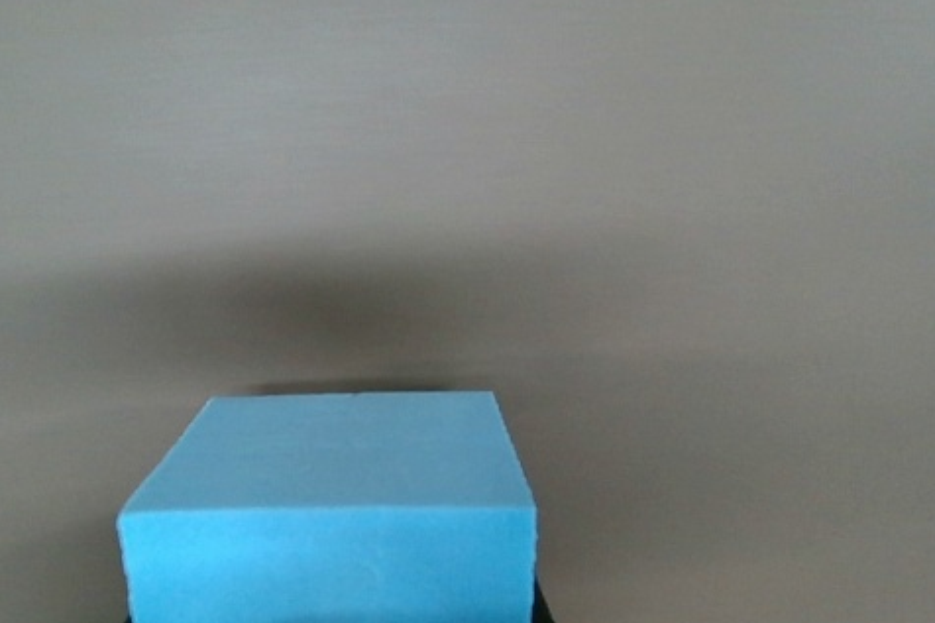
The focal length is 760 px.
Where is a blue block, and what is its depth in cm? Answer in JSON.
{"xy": [329, 551], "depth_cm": 11.1}
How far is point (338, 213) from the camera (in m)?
0.183
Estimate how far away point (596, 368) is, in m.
0.196
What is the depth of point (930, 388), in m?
0.207
